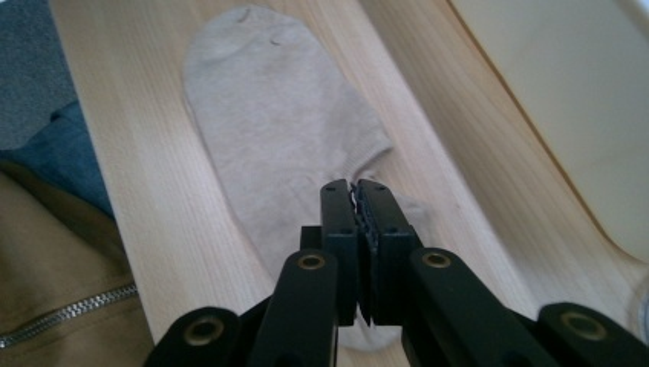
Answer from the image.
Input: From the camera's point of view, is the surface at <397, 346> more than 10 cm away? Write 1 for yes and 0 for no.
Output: 1
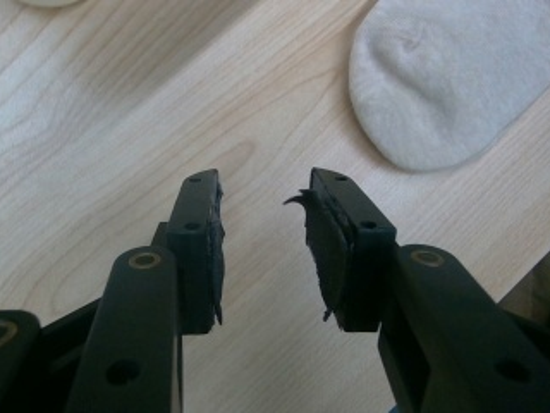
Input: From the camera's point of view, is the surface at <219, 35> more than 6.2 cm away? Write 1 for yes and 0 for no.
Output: 1
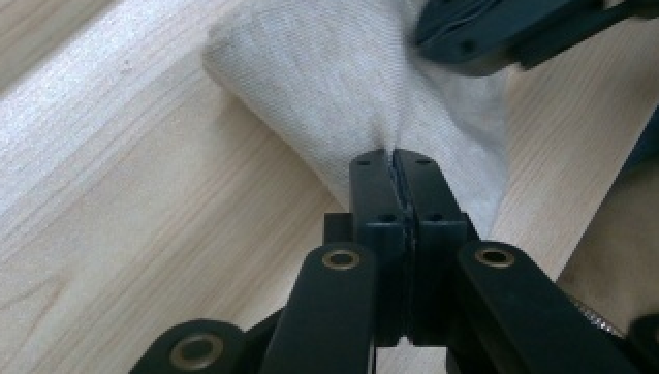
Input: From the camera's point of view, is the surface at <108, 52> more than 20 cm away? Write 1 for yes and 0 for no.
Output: 0
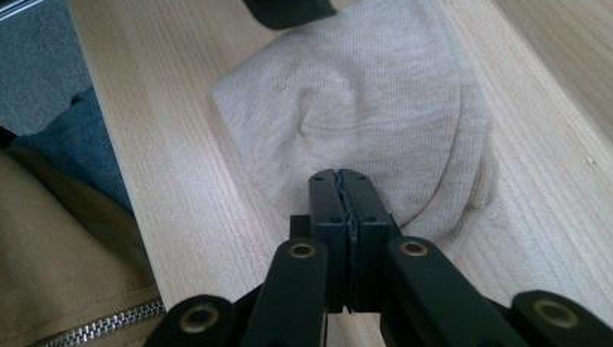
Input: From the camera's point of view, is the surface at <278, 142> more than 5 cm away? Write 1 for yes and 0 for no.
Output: 1
